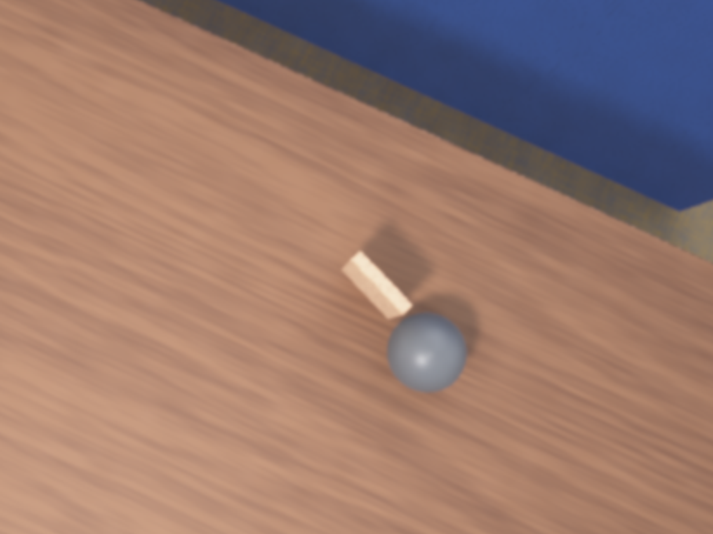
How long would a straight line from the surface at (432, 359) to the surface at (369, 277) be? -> 8cm
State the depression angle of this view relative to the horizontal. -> 81°
